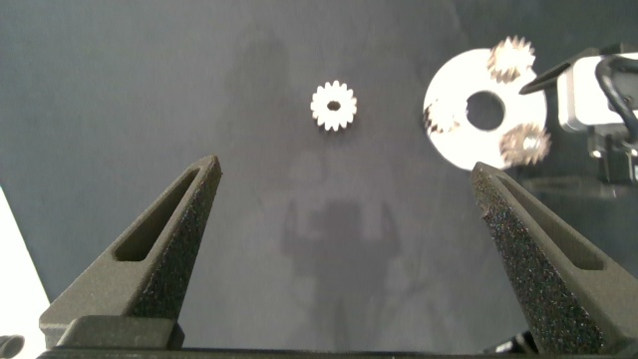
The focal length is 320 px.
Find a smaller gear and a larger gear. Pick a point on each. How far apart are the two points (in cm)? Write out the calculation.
Smaller gear: pixel (525, 143), depth ≈ 35.2 cm
Larger gear: pixel (333, 106), depth ≈ 37.6 cm
Offset across the image ≈ 21.5 cm
Depth offset = 37.6 − 35.2 = 2.4 cm
Straight-line distance = √(offset across the image² + depth offset²) = √(21.5² + 2.4²) = 21.6 cm
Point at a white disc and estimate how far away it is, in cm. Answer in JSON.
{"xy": [466, 145], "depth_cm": 37.6}
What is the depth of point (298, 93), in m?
0.384
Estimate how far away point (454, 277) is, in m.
0.375
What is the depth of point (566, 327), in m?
0.075
